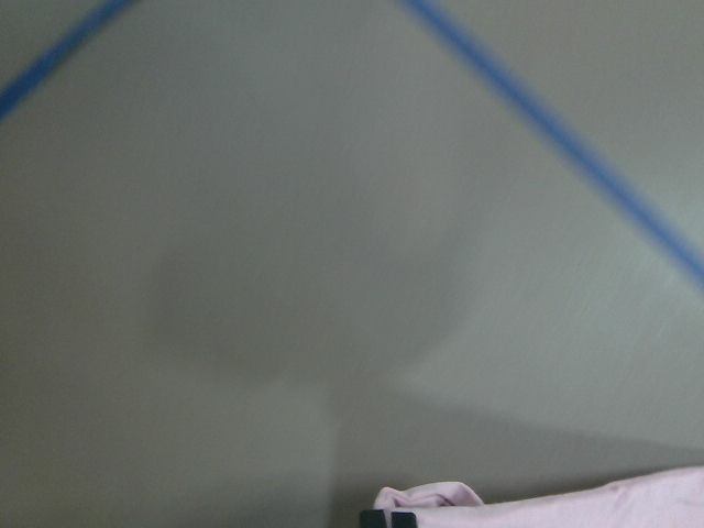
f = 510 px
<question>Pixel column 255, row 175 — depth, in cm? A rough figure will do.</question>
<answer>About 22 centimeters</answer>
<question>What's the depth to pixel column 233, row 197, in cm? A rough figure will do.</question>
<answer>About 22 centimeters</answer>
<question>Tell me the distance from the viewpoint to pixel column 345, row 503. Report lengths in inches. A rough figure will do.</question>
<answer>About 8 inches</answer>
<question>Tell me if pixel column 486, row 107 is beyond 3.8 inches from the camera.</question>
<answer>Yes</answer>
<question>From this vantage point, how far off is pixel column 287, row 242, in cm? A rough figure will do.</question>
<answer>About 22 centimeters</answer>
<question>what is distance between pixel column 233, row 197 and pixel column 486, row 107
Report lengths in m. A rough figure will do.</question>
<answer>About 0.12 meters</answer>
